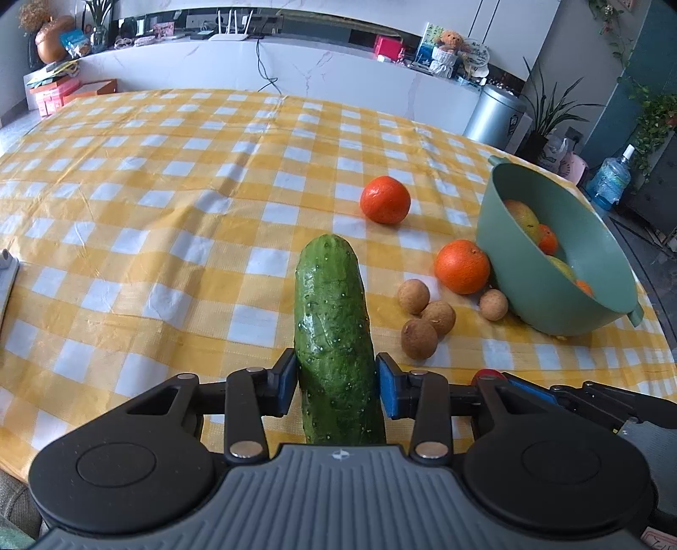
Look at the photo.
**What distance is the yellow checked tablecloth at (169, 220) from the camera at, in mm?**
The depth is 236 mm.

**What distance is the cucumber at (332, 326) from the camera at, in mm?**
The depth is 137 mm.

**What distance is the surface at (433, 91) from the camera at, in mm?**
The depth is 1422 mm.

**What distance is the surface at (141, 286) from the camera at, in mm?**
The depth is 194 mm.

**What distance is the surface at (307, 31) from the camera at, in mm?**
The depth is 1373 mm.

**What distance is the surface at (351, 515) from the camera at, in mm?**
The depth is 43 mm.

